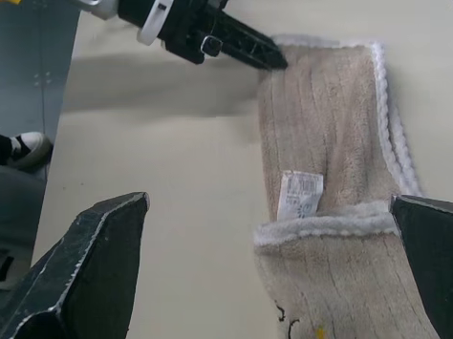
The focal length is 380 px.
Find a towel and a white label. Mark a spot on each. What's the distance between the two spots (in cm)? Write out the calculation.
Towel: pixel (324, 116), depth ≈ 29.3 cm
White label: pixel (302, 194), depth ≈ 25.4 cm
Difference in the image plane ≈ 6.2 cm
Depth difference = 29.3 - 25.4 = 3.9 cm
Straight-line distance = sqrt(difference in the image plane^2 + depth difference^2) = sqrt(6.2^2 + 3.9^2) = 7.3 cm
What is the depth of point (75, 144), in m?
0.283
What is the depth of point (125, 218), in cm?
8.3
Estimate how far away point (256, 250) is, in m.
0.236
